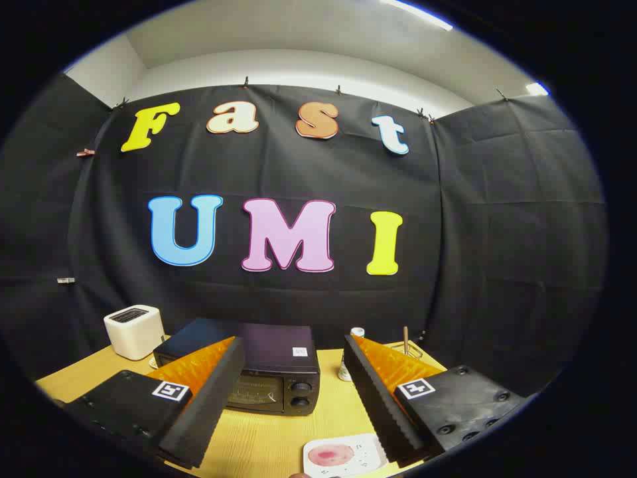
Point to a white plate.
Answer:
(341, 457)

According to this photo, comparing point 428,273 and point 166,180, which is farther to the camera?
point 428,273

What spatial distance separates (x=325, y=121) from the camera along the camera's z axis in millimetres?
901

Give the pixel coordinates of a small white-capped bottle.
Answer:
(344, 371)

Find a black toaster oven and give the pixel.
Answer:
(265, 372)

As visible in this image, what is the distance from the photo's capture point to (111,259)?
1.976 feet

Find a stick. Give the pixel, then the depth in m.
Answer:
[407, 346], 0.547 m

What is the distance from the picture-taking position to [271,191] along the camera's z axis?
0.821 metres

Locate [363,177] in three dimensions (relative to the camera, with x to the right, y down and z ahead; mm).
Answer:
(202, -311, 918)

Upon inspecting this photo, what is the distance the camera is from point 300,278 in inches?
32.52

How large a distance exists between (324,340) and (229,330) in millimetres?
518

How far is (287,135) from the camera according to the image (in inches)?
33.51

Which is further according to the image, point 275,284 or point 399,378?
point 275,284

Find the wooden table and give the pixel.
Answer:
(271,441)

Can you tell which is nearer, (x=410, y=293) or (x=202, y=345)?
(x=202, y=345)

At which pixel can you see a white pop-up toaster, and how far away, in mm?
(134,331), 394 mm

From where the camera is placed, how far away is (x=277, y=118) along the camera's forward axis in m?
0.846

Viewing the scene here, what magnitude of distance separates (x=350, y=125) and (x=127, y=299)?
1373 mm

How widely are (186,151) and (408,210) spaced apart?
105.1 cm

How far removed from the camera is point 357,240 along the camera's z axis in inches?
35.03

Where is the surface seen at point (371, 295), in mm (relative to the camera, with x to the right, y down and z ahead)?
(231, 276, 889)

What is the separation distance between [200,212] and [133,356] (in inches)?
25.68

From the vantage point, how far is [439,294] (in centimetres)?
96.3
